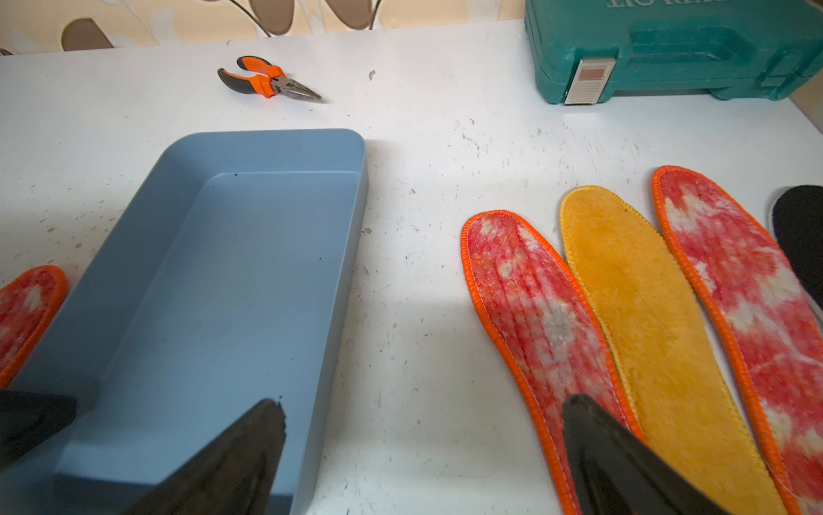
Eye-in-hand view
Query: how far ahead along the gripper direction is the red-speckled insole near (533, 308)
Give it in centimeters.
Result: 10
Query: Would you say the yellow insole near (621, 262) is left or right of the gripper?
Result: right
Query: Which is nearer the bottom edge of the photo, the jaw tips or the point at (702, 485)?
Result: the point at (702, 485)
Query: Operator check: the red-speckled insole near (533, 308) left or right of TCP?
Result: right
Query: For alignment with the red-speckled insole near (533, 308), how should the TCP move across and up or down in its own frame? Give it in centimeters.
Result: right: 8, then down: 4
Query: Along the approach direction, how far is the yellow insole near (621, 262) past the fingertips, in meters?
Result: 0.13
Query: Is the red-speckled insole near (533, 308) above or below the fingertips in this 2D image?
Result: above
